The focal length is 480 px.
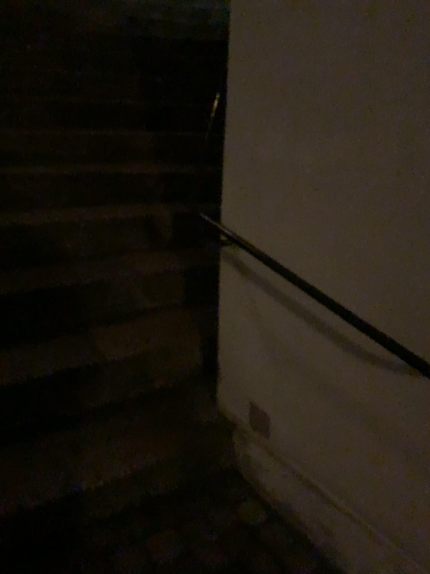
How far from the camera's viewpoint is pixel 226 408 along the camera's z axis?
5.61 ft

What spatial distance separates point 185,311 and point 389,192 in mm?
1258

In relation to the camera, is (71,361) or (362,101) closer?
(362,101)

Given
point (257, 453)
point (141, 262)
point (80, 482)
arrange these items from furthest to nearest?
point (141, 262) > point (257, 453) > point (80, 482)

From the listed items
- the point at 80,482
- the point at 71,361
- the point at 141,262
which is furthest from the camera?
the point at 141,262

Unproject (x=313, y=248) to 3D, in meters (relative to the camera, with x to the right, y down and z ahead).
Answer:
(0.26, -0.08, 1.26)

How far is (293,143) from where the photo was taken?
125 centimetres

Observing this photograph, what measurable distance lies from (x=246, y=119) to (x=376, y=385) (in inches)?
31.6

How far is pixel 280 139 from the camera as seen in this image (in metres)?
1.28

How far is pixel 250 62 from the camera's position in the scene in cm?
132

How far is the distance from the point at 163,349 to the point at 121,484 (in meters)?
0.55

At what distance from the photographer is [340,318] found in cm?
107

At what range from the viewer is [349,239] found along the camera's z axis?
1154mm

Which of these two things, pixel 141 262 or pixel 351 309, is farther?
pixel 141 262

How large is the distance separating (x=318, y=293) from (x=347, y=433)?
1.38 feet

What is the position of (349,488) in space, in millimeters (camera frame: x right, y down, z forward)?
(358, 551, 1282)

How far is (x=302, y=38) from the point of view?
1163 mm

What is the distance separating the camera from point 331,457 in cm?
132

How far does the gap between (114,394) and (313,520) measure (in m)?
0.81

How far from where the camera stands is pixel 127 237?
2.32 m

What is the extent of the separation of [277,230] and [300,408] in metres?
0.51

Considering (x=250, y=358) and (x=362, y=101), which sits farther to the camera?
(x=250, y=358)

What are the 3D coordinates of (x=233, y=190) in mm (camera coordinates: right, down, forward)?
(58, -276, 1482)
